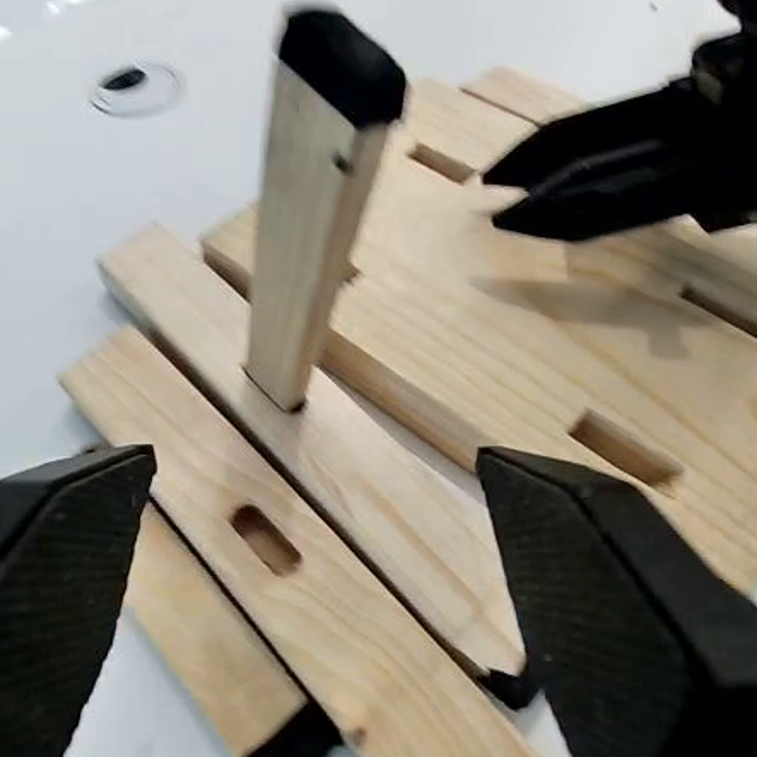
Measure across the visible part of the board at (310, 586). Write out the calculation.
Physical size: about 3.4 cm
Edges: (261, 629), (349, 553)
Size in pixels = sqrt((349 - 261)^2 + (629 - 553)^2) = 116 px
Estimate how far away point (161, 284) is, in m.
0.217
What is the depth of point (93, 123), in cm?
30.7
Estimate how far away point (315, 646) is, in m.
0.149
